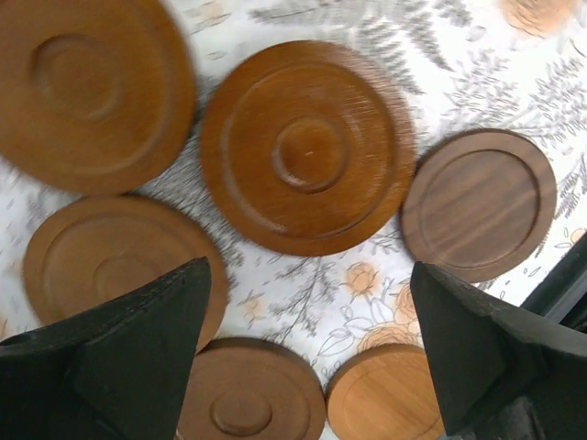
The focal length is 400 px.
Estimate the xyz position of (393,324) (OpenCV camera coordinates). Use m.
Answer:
(0.063, 0.066, 0.244)

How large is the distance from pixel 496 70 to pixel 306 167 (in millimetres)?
109

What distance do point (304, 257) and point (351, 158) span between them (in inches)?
2.33

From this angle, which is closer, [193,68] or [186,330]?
[186,330]

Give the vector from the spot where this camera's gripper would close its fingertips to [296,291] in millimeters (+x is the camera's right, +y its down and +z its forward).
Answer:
(-5, 22, 87)

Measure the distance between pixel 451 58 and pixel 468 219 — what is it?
8.6 centimetres

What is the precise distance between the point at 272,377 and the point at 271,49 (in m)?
0.19

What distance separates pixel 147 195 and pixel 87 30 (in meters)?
0.08

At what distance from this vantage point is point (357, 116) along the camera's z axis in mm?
195

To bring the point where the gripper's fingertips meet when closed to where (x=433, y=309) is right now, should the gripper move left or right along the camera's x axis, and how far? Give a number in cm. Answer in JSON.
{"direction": "right", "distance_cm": 3.8}

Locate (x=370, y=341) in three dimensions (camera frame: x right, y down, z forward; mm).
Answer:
(49, 78, 248)

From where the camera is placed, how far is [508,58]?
19.4cm

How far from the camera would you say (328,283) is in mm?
235

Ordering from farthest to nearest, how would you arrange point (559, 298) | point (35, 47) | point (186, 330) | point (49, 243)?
point (559, 298), point (49, 243), point (35, 47), point (186, 330)

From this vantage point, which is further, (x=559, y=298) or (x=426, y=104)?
(x=559, y=298)

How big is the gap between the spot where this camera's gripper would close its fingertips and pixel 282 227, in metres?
0.07

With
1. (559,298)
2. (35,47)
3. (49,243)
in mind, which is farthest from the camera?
(559,298)

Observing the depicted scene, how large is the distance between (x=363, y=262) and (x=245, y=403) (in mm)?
121

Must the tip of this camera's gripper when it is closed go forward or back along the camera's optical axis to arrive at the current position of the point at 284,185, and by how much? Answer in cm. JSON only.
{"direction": "forward", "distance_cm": 5.8}

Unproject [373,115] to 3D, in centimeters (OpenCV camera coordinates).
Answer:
(4.0, -5.2, 19.5)

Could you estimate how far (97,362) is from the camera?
7.7 cm

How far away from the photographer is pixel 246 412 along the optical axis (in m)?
0.26

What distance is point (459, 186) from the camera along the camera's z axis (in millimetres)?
210

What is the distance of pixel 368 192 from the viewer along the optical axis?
0.21 meters

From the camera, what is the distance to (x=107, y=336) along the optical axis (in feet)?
0.27

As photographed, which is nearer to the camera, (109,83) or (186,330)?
(186,330)

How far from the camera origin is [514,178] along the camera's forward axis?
208mm
